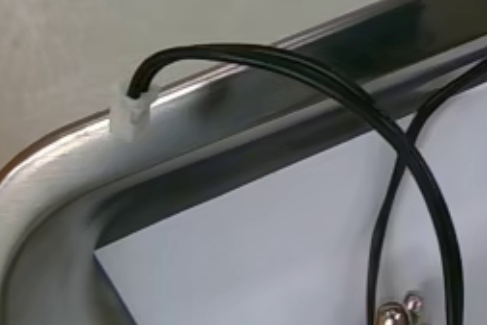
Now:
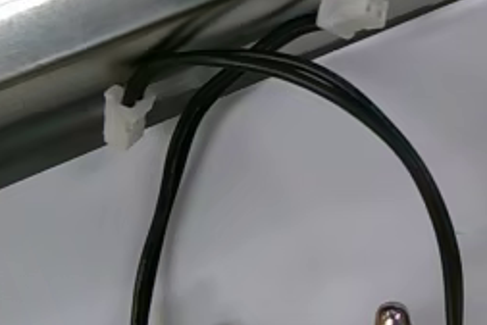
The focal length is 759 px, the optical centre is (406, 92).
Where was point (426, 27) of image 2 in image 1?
out of view
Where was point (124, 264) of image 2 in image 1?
[356, 232]
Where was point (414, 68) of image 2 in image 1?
out of view
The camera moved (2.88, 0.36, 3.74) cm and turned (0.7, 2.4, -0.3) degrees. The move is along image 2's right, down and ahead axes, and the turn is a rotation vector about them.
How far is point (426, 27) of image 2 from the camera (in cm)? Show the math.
Same point in image 1: out of view, so can't triangulate
Depth by eye ≈ 12.4 cm
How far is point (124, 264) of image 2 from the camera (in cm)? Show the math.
Same point in image 1: (356, 232)
Lens distortion: small
Without the rotation = (356, 232) rotated by (-0.7, -2.4, 0.3) degrees = (323, 242)
Shift in x = 323 - 124 = 199 px
Pixels from centre = 323 - 406 = -83 px
Depth = (focal length * move right - pixels from centre * move ahead) / shift = (759 * 2.88 - (-83) * 3.74) / 199 = (2185.92 - (-310.42)) / 199 = 2496.34 / 199 = 12.5 cm
